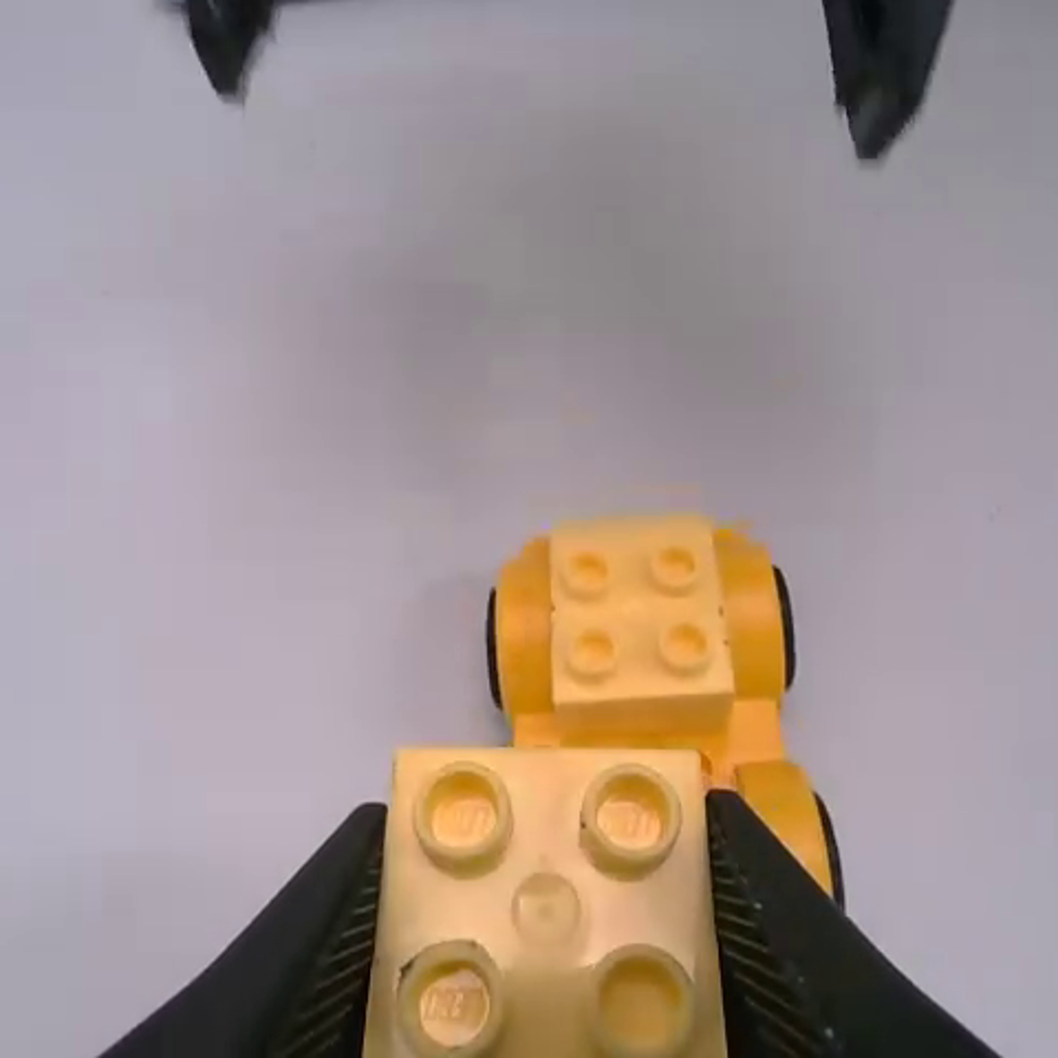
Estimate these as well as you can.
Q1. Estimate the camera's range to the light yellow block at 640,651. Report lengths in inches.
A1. 6.0 in

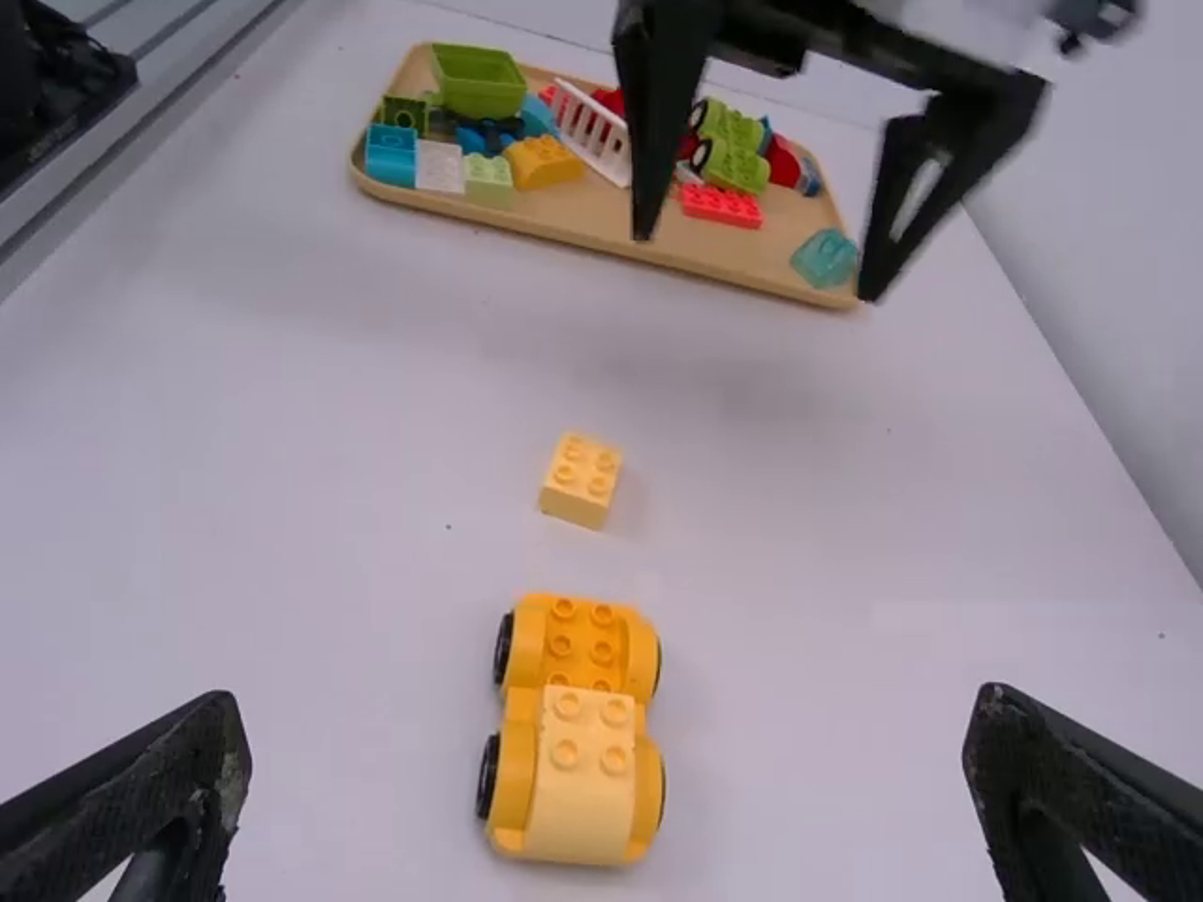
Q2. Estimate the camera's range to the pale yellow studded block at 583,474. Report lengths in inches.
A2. 13.4 in

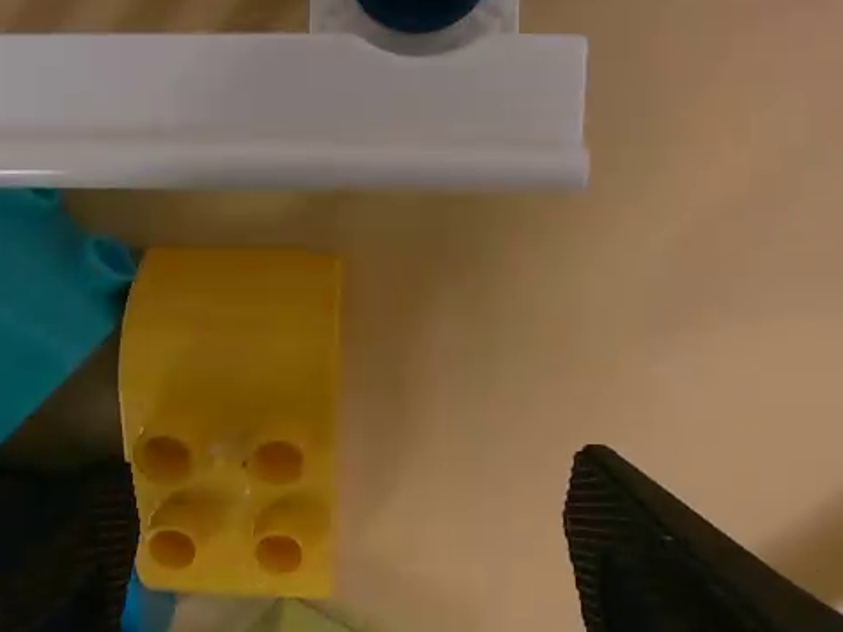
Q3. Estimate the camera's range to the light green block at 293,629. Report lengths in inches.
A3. 5.1 in

